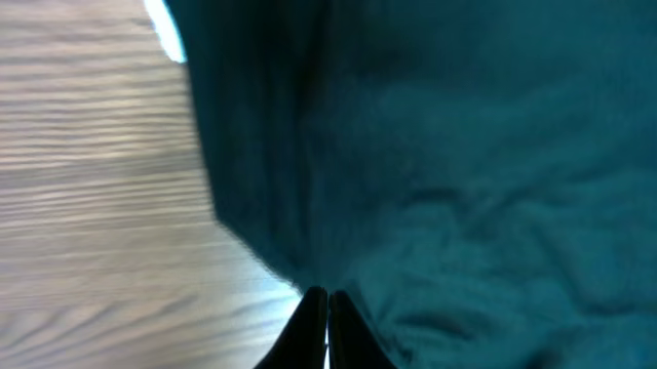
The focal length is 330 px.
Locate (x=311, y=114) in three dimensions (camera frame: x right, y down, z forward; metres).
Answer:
(-0.008, -0.030, 0.142)

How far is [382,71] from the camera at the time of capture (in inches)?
5.16

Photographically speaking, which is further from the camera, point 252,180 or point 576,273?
point 576,273

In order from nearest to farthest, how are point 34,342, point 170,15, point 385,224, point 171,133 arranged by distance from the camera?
point 170,15
point 171,133
point 385,224
point 34,342

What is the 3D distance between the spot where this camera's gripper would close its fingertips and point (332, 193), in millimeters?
74

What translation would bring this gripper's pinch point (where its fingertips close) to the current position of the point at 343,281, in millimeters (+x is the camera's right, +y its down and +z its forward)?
(8, 20, 92)

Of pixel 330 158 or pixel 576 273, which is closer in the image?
pixel 330 158

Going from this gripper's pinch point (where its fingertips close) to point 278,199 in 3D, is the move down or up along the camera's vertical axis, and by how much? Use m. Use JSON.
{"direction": "up", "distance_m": 0.027}

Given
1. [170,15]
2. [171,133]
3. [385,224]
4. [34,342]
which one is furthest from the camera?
[34,342]

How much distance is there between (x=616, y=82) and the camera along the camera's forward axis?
0.135 metres

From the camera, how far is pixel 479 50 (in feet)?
0.418

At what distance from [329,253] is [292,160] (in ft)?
0.187

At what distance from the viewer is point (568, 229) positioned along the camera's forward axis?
17.4cm

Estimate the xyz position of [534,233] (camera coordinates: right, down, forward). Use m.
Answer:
(0.108, 0.025, 0.175)

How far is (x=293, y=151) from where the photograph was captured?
151mm

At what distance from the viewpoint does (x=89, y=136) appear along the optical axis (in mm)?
143

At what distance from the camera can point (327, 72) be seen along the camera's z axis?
0.434ft

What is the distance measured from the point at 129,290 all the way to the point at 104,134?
97mm

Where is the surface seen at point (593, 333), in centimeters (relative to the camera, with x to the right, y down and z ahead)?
(16.9, 9.5, 21.2)

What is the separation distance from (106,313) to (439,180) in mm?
208

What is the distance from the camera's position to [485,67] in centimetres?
13.1

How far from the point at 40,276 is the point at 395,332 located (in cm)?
20.8

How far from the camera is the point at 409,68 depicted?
0.130 meters

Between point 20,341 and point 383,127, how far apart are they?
262 mm

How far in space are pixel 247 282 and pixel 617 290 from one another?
21.7 cm

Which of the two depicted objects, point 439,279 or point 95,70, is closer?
point 95,70

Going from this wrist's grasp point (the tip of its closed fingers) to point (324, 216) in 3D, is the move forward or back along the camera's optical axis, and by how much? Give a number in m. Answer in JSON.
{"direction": "forward", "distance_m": 0.073}
